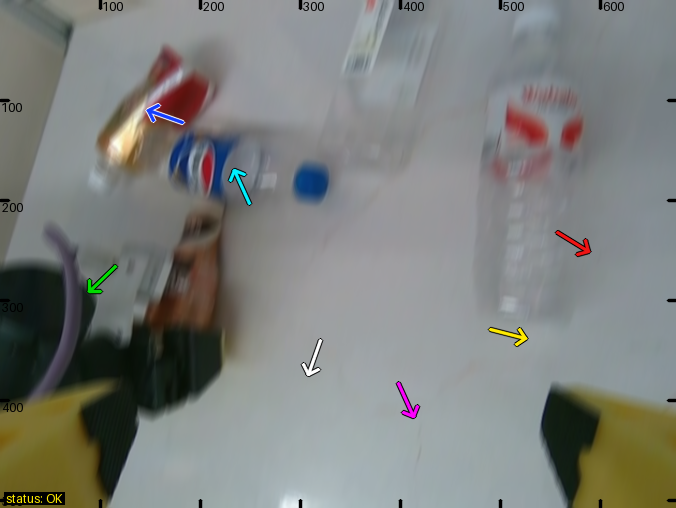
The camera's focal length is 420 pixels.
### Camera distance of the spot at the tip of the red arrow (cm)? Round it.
about 29 centimetres

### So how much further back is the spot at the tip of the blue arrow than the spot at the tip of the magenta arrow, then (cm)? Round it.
about 14 centimetres

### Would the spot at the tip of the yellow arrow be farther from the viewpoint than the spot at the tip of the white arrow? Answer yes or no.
no

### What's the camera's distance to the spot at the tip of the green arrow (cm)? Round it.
about 26 centimetres

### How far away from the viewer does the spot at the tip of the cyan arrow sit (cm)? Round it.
about 39 centimetres

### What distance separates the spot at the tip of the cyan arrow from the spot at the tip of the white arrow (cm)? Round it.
about 20 centimetres

